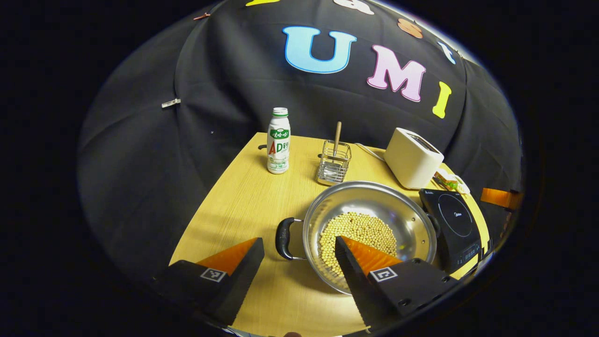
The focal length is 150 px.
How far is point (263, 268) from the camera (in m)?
0.202
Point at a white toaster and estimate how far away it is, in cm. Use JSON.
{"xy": [412, 157], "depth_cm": 38.4}
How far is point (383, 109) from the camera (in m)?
0.588
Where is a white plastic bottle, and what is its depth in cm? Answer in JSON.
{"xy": [279, 130], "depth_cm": 35.4}
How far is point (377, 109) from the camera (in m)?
0.593
